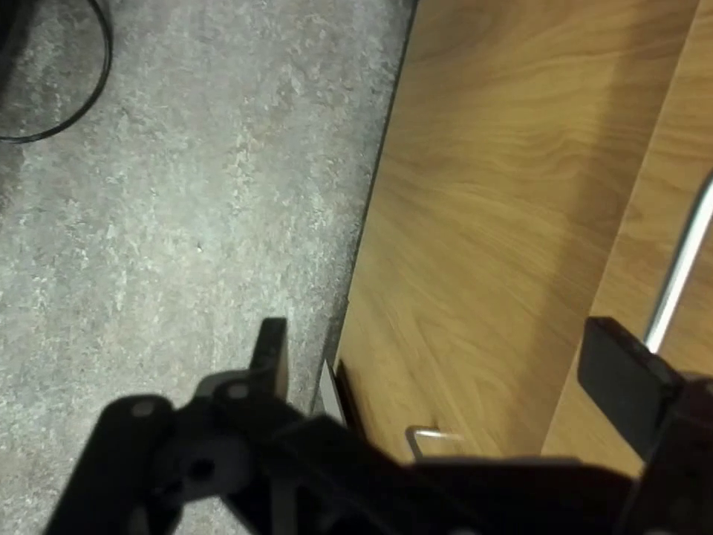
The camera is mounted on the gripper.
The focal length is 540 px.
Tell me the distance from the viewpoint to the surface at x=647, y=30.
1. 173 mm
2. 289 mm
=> 2
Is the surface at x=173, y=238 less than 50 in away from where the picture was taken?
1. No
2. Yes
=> 2
